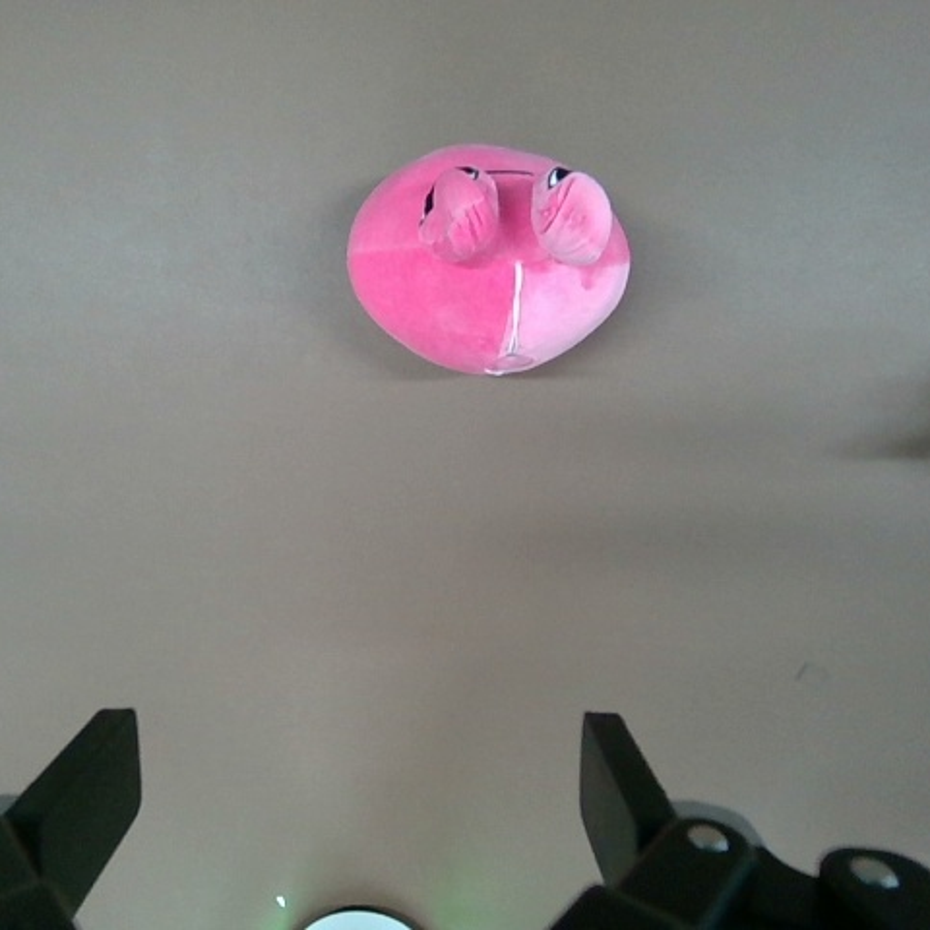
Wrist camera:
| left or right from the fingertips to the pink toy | right |
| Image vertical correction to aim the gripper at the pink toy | up |
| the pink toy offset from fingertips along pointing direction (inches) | 12.3 |
